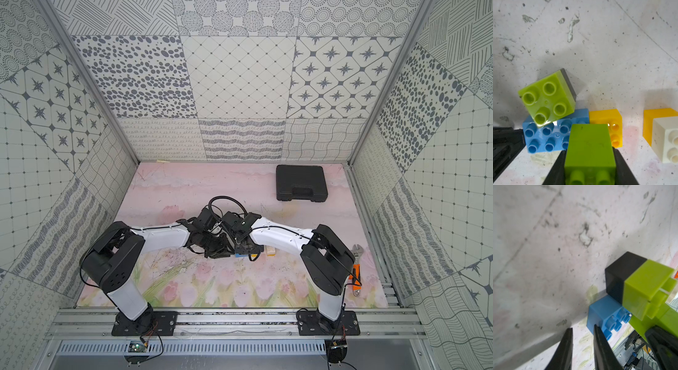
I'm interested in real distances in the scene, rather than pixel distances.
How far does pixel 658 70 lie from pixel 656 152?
0.077 metres

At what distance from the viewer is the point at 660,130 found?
0.110 meters

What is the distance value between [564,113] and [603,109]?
0.186 feet

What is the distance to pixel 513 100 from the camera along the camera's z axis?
13.2cm

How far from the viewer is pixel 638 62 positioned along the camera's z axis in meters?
0.125

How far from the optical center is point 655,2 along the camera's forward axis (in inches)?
4.41

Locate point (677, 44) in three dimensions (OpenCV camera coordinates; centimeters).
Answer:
(9.4, -4.6, 12.2)

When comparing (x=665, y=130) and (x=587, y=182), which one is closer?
(x=587, y=182)

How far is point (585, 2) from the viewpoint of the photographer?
0.111 metres

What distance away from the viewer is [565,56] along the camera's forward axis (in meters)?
0.122

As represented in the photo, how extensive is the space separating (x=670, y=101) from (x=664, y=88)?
0.054ft

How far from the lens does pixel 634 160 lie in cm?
15.4

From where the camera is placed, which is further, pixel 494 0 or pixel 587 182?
pixel 494 0

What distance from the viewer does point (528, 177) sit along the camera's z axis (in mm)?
156

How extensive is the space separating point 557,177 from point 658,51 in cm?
13.4

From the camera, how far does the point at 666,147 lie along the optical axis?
0.347 ft

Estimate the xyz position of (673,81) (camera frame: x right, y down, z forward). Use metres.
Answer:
(0.097, -0.011, 0.131)

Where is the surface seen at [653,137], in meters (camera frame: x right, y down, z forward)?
(0.068, 0.041, 0.122)

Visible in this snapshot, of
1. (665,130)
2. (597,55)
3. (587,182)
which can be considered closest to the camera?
(587,182)

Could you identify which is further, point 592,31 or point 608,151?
point 592,31

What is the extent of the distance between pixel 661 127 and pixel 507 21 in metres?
0.166

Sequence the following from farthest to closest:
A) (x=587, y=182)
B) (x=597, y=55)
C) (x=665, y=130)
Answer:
(x=597, y=55) > (x=665, y=130) > (x=587, y=182)

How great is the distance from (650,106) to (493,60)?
17.1cm
